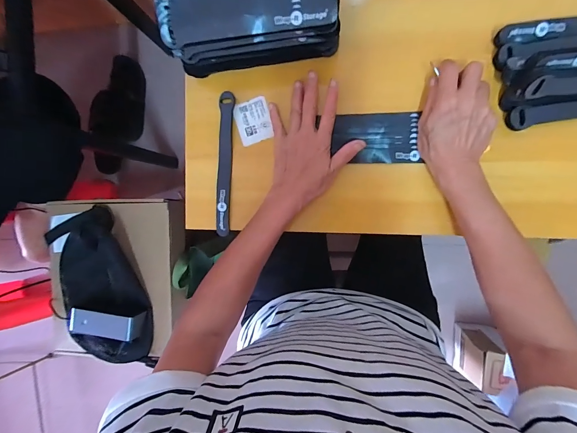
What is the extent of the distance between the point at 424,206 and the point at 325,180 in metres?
0.145

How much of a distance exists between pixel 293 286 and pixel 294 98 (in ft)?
1.121

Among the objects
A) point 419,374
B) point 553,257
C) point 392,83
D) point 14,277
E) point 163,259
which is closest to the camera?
point 419,374

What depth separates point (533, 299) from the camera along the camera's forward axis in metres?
0.301

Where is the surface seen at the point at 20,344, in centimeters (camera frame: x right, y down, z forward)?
(-110.4, 52.5, 126.1)

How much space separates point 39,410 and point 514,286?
64.09 inches

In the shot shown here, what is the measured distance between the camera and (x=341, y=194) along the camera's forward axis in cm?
44.6

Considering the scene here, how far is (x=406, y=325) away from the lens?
1.417 feet

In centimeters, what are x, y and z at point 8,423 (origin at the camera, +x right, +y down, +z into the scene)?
(-109.8, 81.3, 119.9)

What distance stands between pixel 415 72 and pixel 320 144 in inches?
6.29

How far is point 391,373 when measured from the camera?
0.280 metres

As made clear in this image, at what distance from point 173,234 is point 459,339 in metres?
0.810

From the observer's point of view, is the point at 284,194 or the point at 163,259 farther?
the point at 163,259

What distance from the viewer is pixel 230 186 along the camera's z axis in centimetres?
44.2

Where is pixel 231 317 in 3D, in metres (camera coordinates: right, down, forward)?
(-0.069, 0.121, 0.371)

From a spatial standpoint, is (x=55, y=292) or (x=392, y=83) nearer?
(x=392, y=83)

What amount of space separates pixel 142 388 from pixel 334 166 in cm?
31.1

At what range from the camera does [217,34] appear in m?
0.364

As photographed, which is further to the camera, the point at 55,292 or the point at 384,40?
the point at 55,292

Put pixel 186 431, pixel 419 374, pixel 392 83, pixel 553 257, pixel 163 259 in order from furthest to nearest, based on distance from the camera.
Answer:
pixel 553 257 > pixel 163 259 > pixel 392 83 > pixel 419 374 > pixel 186 431

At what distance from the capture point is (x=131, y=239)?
63.1 centimetres

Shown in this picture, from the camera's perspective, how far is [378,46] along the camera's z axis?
422mm

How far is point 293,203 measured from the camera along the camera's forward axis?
0.386m
